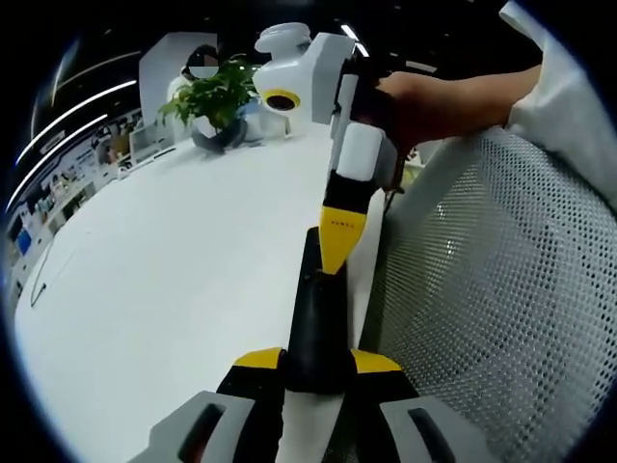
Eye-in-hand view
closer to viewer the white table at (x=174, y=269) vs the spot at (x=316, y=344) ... spot at (x=316, y=344)
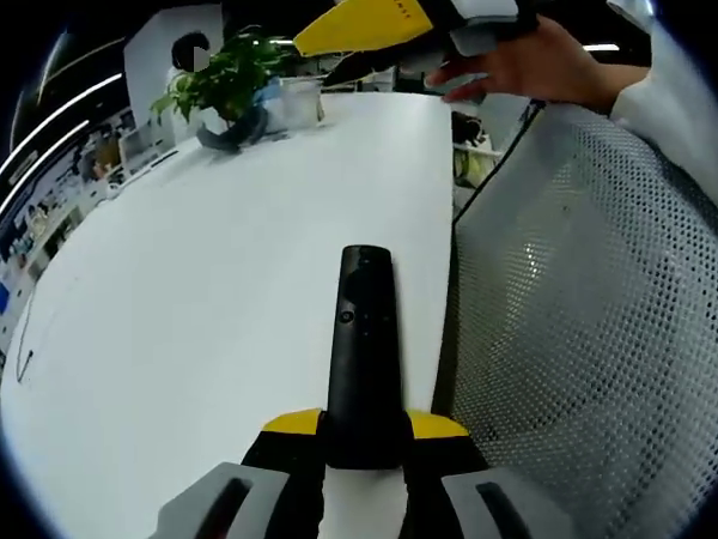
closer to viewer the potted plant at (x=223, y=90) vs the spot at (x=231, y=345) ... spot at (x=231, y=345)
